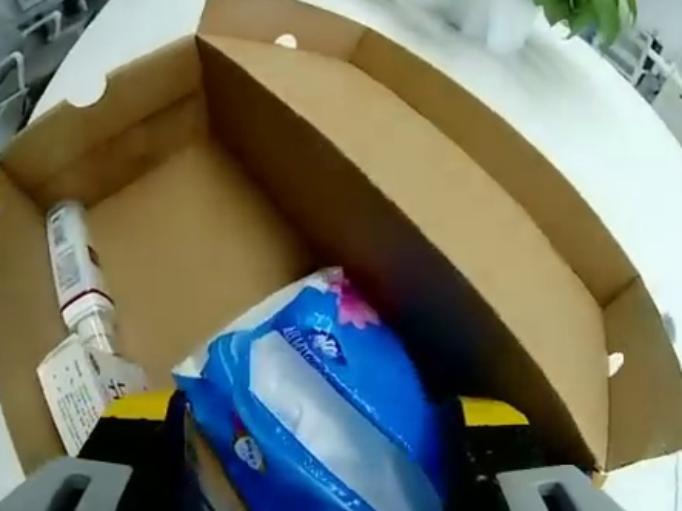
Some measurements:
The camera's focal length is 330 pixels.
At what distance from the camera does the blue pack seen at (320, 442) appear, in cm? Roughly 9.2 centimeters.
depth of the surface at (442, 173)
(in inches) Roughly 6.0 inches.
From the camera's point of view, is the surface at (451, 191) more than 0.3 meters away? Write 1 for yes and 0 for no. 0
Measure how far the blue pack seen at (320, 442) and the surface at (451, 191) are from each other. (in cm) Roughly 11.5 centimeters.
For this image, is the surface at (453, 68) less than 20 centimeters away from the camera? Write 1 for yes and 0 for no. 0
